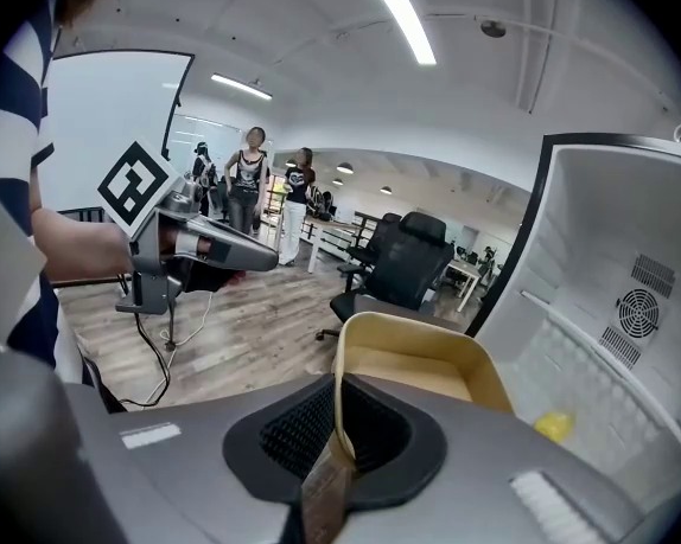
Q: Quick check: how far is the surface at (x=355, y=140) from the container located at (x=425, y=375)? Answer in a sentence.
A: In the real scene, the surface at (x=355, y=140) and the container located at (x=425, y=375) are separated by 12 feet, point to point.
